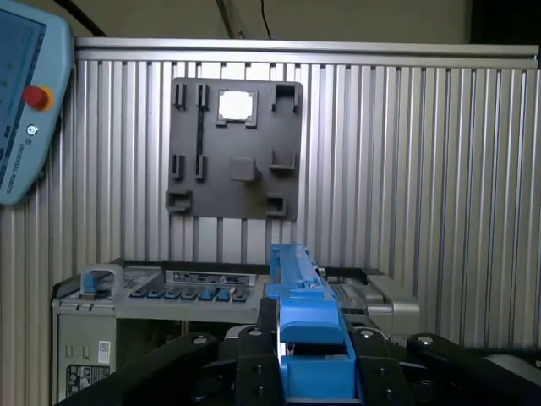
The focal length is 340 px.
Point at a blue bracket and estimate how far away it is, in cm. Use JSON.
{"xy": [310, 316], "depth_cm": 11.0}
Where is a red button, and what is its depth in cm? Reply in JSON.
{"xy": [35, 96], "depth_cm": 47.5}
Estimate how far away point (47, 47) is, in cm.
48.8
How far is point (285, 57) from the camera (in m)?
0.529
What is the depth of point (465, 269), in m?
0.535
